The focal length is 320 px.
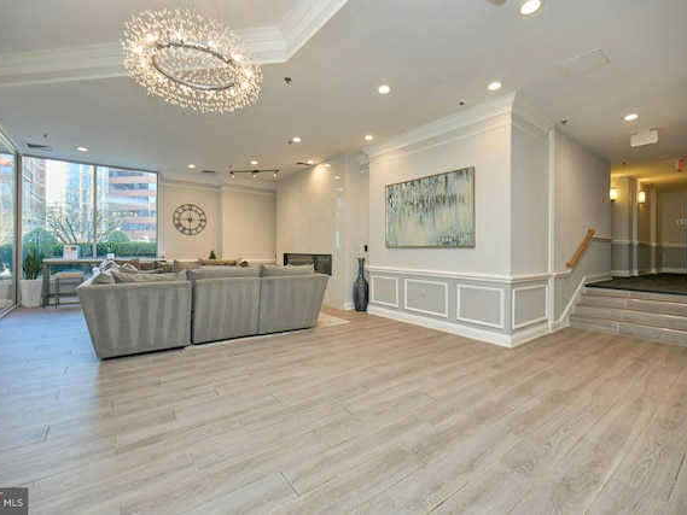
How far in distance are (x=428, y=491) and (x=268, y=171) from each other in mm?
7197

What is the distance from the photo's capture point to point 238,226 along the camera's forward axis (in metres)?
8.41

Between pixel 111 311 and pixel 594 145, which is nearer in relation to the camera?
pixel 111 311

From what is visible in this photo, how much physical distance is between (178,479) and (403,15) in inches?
133

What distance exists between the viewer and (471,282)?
14.1 feet

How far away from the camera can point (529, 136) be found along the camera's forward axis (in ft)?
13.9

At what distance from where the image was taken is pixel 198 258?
26.8 feet

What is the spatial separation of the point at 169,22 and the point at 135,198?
6106 mm

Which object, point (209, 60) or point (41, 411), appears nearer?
point (41, 411)

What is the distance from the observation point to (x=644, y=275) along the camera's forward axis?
7565mm

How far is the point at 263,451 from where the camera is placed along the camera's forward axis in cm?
176

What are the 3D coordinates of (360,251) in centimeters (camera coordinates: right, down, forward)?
(31, -12, 625)

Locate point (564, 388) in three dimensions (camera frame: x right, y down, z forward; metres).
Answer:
(1.83, 1.10, 2.71)

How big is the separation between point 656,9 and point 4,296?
8.94 meters

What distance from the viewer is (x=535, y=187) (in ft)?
14.2

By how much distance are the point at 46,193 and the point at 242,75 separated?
635 centimetres

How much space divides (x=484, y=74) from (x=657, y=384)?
3.27m

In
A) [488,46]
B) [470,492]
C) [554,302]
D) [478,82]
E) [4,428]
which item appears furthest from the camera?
[554,302]

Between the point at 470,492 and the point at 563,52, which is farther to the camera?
the point at 563,52

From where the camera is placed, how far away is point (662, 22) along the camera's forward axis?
258 cm

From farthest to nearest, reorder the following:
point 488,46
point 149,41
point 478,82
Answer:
point 478,82, point 488,46, point 149,41

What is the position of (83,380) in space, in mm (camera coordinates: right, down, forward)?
(-2246, 1062, 2631)

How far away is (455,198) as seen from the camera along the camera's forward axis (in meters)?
4.48
